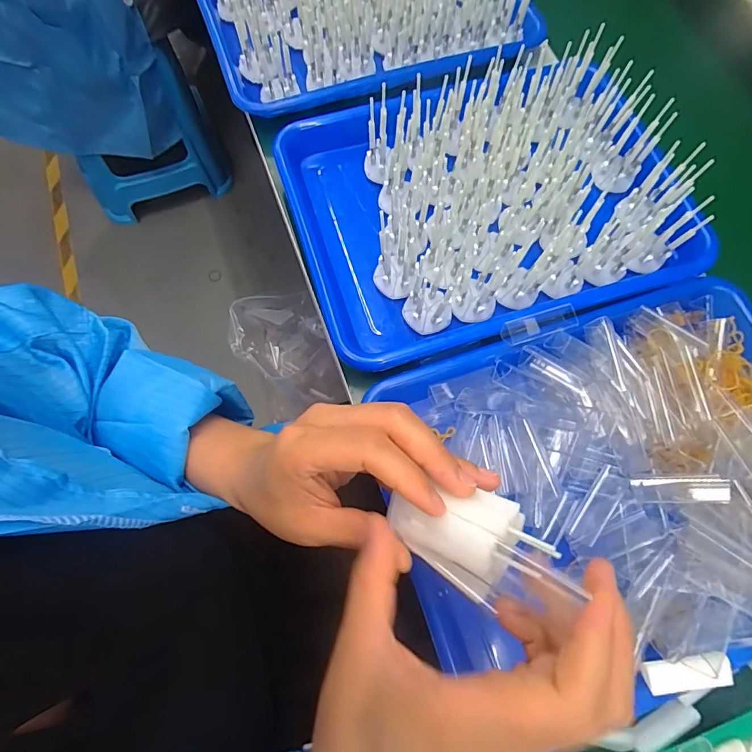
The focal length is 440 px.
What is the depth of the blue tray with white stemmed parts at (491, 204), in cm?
38.7
